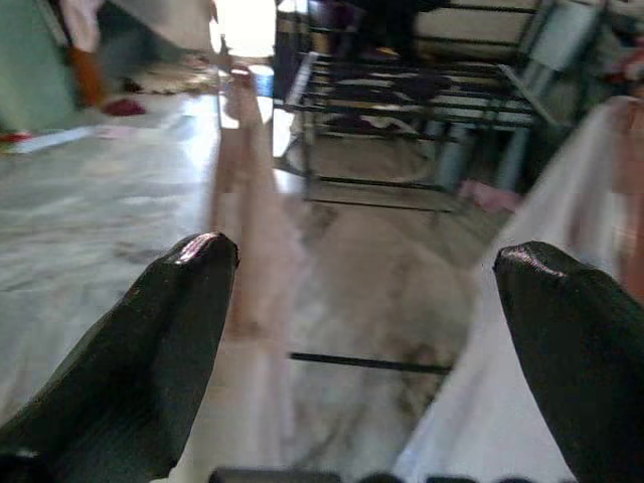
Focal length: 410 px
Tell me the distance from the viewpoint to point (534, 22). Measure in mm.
895
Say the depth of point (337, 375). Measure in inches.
36.1
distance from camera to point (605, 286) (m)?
0.074
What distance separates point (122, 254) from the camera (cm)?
117.4
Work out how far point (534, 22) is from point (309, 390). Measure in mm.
941
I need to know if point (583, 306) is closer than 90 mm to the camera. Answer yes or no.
yes
